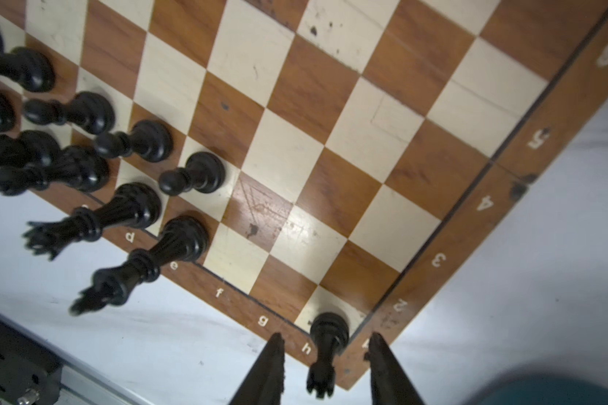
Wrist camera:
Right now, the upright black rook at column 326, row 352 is 0.3 inches from the gripper tips.
